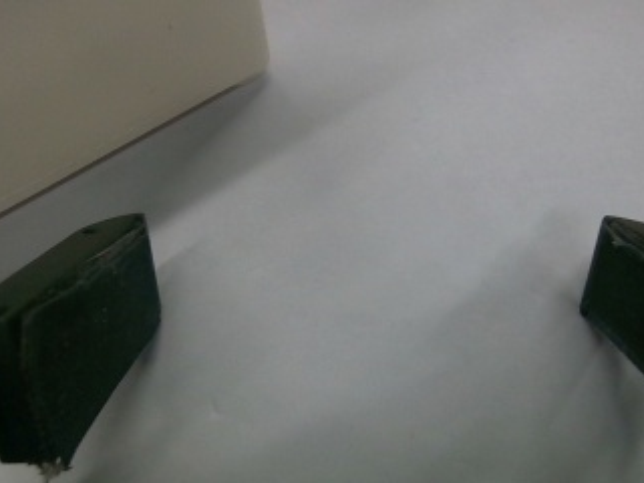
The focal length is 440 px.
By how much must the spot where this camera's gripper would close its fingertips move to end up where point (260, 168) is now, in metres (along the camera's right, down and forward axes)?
(-0.025, -0.014, 0.004)

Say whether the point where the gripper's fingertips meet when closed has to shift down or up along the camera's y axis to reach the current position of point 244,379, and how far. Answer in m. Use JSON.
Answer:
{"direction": "down", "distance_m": 0.033}

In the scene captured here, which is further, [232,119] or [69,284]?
[232,119]

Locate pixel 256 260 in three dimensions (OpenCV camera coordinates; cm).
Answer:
(-1.5, 0.4, 10.1)

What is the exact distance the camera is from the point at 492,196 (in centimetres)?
10.7

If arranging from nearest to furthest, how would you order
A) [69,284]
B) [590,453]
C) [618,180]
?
[69,284] < [590,453] < [618,180]

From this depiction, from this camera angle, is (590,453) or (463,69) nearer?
(590,453)

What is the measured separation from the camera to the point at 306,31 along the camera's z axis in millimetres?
130

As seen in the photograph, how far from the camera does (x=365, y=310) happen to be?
0.096 meters

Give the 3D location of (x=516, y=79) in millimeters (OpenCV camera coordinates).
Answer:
(56, -46, 122)

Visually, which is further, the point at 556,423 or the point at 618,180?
the point at 618,180

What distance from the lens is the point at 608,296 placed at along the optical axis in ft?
0.243

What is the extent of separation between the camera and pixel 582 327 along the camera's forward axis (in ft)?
0.305

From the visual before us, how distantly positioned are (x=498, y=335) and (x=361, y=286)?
0.103 feet

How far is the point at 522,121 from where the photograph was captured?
0.116 m

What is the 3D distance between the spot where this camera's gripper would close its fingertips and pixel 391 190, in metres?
0.011

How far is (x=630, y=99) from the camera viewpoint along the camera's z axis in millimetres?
119

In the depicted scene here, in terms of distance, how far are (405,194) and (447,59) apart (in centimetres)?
4.8

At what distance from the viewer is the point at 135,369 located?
3.61 inches

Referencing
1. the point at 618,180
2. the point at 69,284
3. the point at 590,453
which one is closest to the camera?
the point at 69,284

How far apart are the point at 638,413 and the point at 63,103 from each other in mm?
132

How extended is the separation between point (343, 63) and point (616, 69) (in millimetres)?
80

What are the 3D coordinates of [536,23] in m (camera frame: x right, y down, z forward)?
(0.066, -0.068, 0.131)

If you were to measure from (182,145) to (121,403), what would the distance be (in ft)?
0.205

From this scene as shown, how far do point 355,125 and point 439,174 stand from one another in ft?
0.085

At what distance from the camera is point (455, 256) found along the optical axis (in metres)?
0.101

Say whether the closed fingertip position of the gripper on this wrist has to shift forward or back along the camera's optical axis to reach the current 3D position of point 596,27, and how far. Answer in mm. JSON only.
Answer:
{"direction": "forward", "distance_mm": 23}
